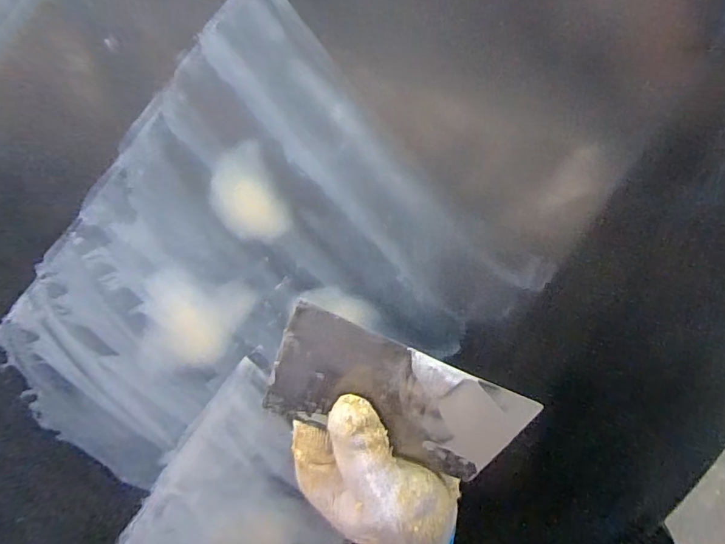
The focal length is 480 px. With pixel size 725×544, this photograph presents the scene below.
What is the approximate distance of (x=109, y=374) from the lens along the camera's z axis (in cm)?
39.9

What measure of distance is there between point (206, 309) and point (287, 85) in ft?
0.554

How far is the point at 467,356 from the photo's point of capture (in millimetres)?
355

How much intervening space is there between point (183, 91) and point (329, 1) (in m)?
0.115

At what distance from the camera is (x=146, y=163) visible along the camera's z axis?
14.00 inches

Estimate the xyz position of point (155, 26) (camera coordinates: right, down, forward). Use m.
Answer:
(-0.132, -0.162, 0.337)

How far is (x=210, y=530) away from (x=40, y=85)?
0.353 m

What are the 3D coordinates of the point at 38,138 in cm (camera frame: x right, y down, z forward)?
(-21.9, -9.4, 37.4)

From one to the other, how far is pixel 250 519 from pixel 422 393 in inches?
9.92

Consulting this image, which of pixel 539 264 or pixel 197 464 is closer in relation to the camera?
pixel 539 264

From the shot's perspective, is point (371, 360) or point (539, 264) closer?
point (371, 360)

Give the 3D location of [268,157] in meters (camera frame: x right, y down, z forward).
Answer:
(-0.062, -0.081, 0.347)

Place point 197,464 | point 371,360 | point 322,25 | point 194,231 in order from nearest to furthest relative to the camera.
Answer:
1. point 371,360
2. point 322,25
3. point 194,231
4. point 197,464

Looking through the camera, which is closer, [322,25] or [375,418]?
[375,418]

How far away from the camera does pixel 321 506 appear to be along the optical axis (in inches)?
11.08

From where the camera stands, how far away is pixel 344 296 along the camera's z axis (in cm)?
36.1

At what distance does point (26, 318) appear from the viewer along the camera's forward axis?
1.274 ft

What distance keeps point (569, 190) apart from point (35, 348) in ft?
1.318

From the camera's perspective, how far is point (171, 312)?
1.236ft

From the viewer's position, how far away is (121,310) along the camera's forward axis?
0.382 meters

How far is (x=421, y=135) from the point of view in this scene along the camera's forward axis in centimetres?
33.2

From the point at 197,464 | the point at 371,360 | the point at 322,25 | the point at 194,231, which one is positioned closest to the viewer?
the point at 371,360

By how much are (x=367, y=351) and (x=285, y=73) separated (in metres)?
0.206
